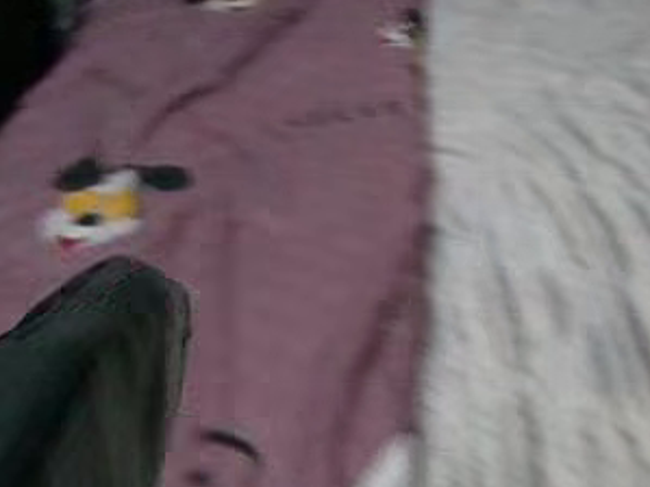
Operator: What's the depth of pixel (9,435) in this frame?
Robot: 6.5 cm
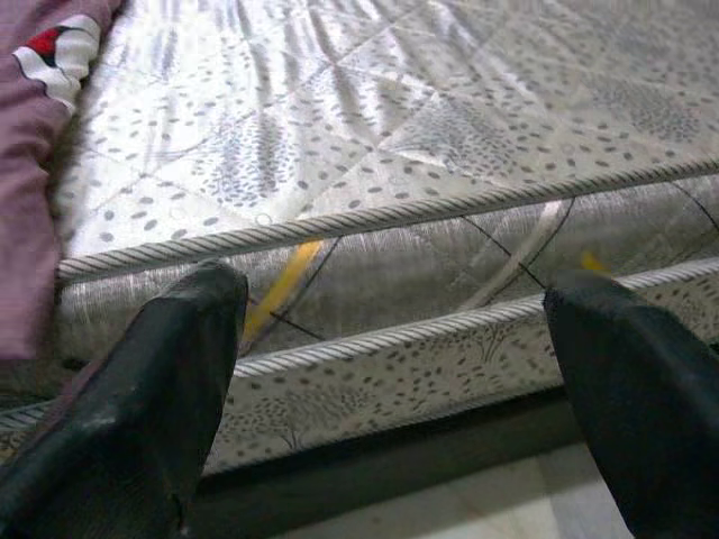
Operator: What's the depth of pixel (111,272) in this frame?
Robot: 23.0 cm
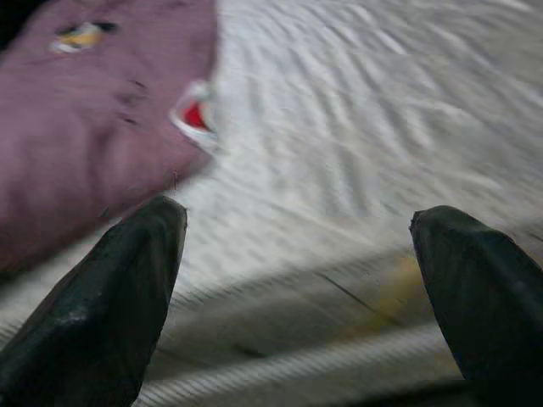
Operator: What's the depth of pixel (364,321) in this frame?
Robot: 25.3 cm
